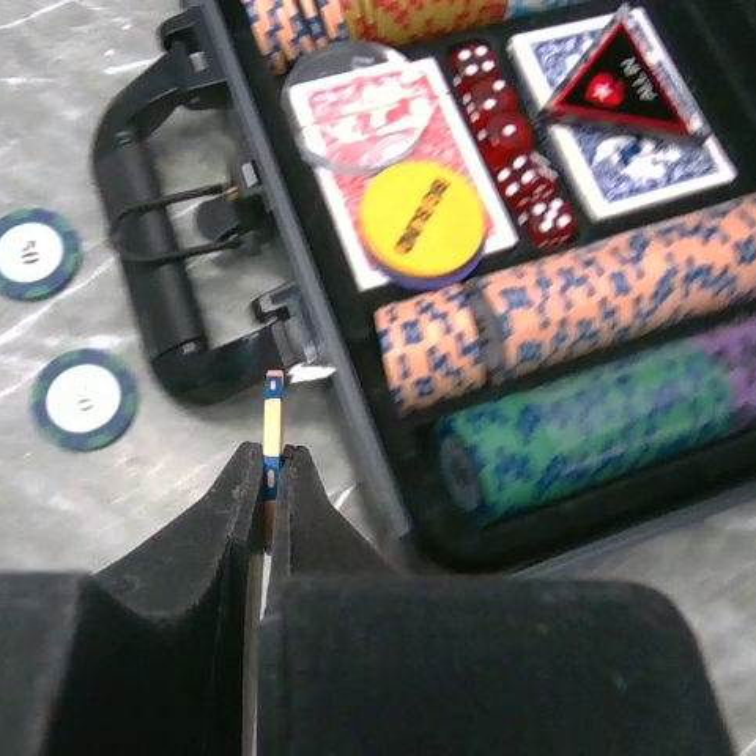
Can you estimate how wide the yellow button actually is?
~4.7 cm
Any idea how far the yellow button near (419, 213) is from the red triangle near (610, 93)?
~10.1 cm
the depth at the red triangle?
~27.8 cm
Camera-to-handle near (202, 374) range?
~24.6 cm
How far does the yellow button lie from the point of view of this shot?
~25.6 cm
